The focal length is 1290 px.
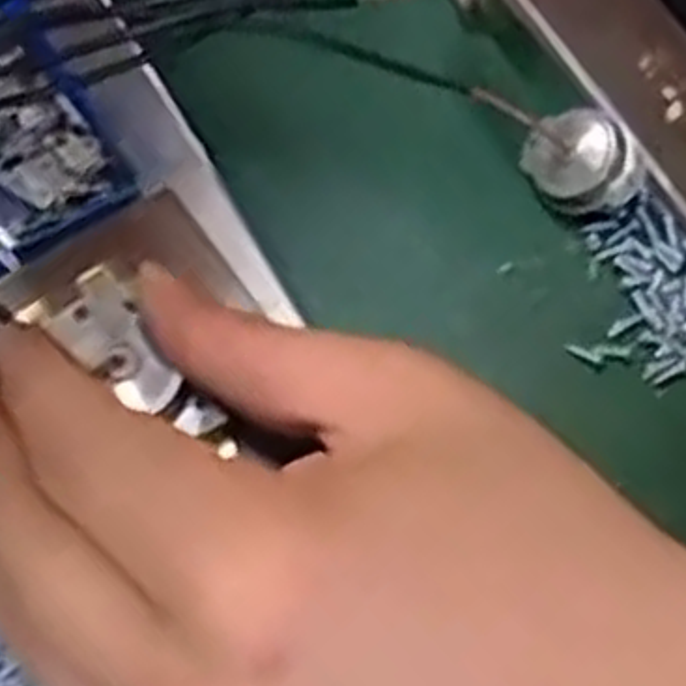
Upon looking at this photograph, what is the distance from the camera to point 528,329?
0.323 meters

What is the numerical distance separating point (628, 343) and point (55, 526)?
16.5cm

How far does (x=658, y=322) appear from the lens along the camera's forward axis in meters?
0.318

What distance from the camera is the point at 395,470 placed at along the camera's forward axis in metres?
0.211

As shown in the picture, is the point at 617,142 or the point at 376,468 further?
the point at 617,142

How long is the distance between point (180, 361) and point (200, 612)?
2.65 inches

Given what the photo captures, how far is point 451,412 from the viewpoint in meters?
0.221

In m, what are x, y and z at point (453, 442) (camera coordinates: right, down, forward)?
(0.019, 0.017, 0.215)

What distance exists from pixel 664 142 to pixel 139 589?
0.686 feet

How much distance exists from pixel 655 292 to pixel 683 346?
0.016 metres

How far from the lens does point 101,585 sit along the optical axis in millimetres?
198

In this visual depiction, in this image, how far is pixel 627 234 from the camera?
0.331 meters

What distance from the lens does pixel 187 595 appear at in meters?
0.190

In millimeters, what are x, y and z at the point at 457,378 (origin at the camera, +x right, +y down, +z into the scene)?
(20, 6, 227)

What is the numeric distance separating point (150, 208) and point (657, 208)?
134 millimetres

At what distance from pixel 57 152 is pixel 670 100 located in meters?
0.162

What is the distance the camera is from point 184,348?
245 millimetres

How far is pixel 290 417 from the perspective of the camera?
23.5 cm

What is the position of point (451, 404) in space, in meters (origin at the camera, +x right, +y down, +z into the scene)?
(0.019, 0.011, 0.223)
